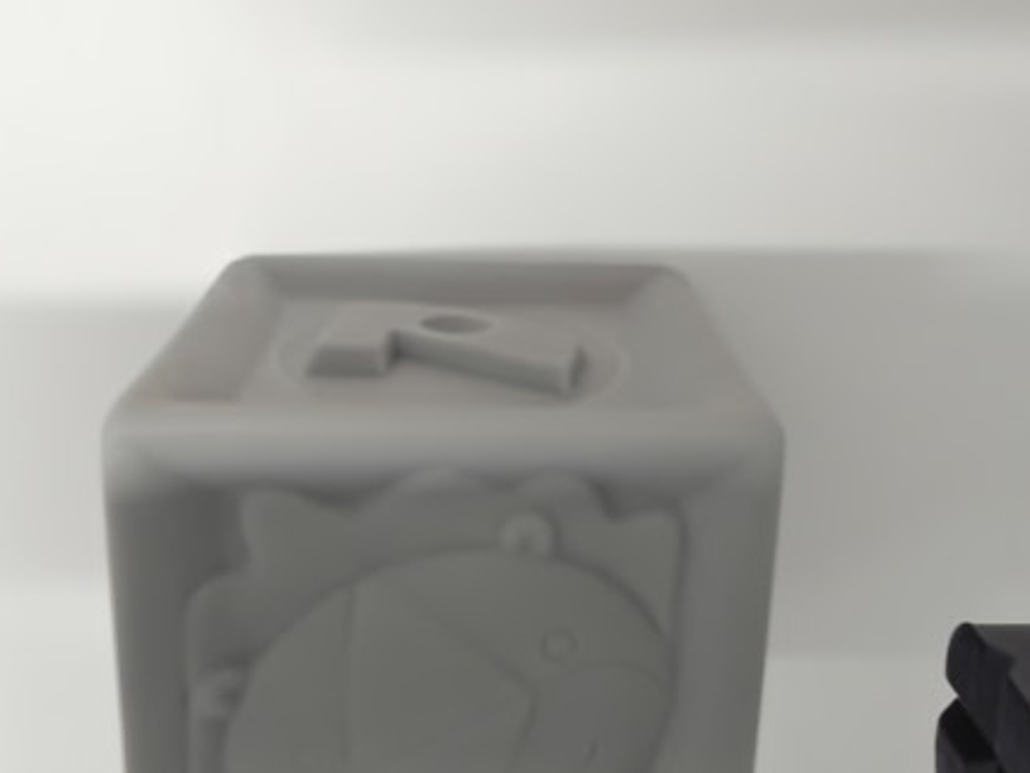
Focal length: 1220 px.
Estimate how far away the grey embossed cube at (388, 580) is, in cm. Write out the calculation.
True size ~ 5.3 cm
Opposite edges: (114, 580), (768, 580)
Size in the image = 768 - 114 = 654 px
Depth = focal length * true size / size in the image = 1220 * 5.3 / 654 = 9.9 cm
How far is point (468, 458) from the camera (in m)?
0.096
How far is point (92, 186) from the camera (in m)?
0.142
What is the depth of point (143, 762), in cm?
10.2
